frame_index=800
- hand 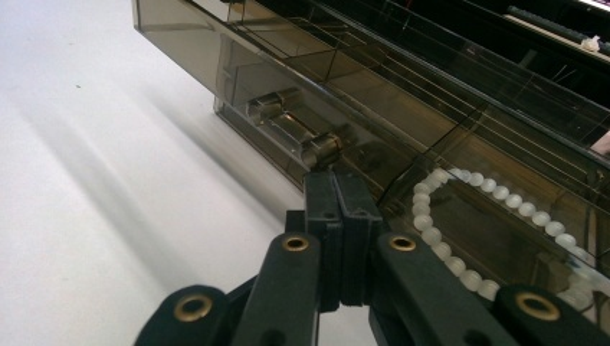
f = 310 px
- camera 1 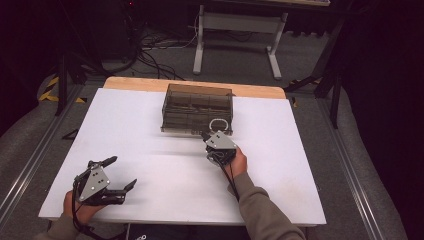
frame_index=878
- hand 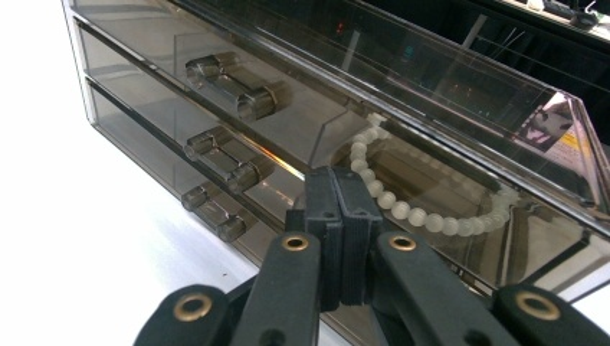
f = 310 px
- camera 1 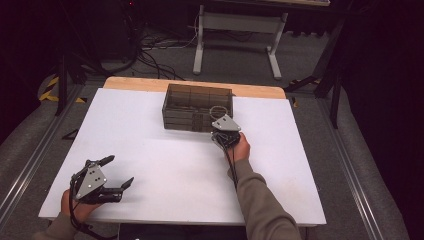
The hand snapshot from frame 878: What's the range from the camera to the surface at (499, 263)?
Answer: approx. 8.9 cm
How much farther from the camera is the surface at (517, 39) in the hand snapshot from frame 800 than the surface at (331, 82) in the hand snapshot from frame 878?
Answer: 78.7 cm
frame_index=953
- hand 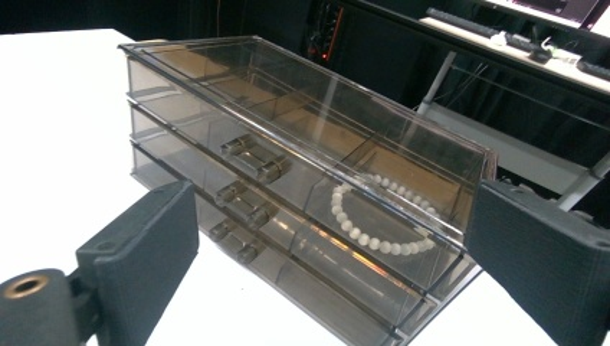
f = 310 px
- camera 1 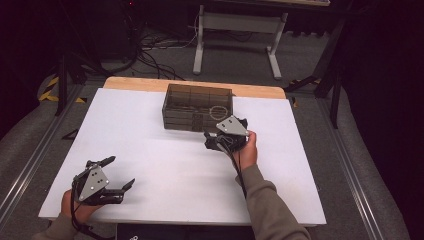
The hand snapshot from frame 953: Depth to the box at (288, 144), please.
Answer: approx. 15.6 cm
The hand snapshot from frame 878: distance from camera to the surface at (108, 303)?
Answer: approx. 12.7 cm
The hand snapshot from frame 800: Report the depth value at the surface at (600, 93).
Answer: approx. 131.1 cm
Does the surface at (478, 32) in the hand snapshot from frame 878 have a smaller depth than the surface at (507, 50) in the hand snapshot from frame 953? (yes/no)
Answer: no
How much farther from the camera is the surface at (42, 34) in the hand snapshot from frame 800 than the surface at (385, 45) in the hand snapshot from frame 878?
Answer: 4.9 cm
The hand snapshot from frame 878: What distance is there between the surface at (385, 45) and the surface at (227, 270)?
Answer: approx. 16.7 cm
